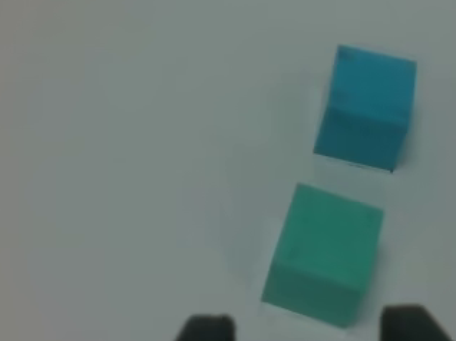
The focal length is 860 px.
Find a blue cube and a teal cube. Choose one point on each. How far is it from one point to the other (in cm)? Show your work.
Blue cube: at (372, 96), depth ≈ 40.9 cm
Teal cube: at (320, 275), depth ≈ 35.3 cm
Difference across the image ≈ 8.1 cm
Depth difference = 40.9 - 35.3 = 5.6 cm
Distance = √(difference across the image² + depth difference²) = √(8.1² + 5.6²) = 9.8 cm
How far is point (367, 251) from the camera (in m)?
0.36
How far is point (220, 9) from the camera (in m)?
0.49
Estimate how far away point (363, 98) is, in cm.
40.8
